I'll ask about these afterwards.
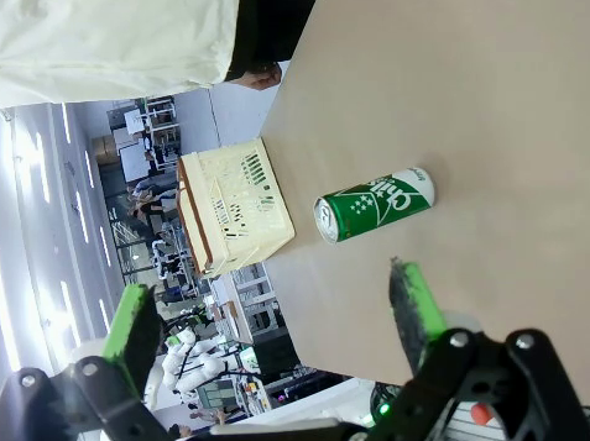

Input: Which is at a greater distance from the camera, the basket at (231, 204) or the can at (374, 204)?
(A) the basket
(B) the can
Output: A
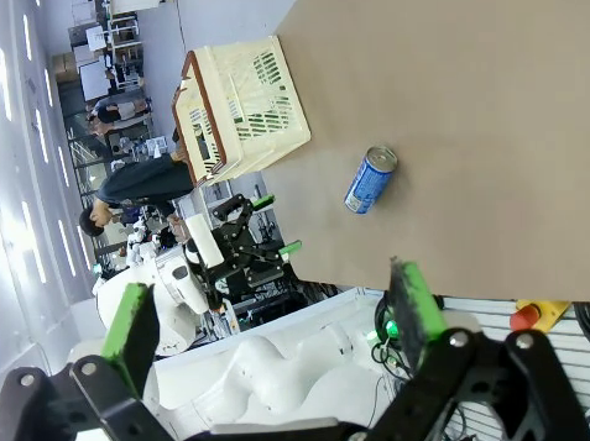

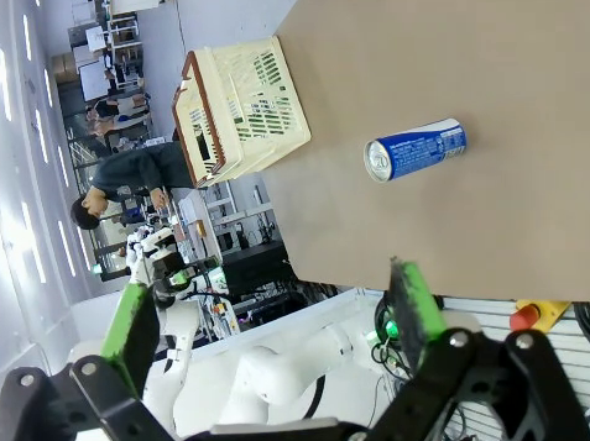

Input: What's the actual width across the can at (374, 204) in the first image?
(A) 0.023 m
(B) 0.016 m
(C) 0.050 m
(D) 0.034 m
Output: C
